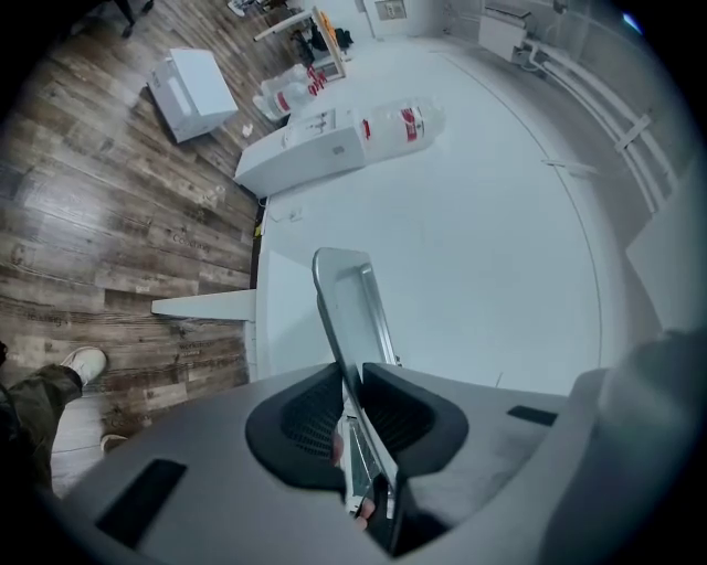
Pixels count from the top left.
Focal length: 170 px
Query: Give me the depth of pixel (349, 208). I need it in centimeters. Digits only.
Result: 88.5
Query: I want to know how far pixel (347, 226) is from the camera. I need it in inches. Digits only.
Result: 34.2
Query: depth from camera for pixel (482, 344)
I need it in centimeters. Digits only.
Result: 60.0
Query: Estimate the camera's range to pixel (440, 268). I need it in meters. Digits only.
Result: 0.706
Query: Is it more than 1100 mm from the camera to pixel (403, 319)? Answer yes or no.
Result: no
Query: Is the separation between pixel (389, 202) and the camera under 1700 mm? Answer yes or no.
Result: yes
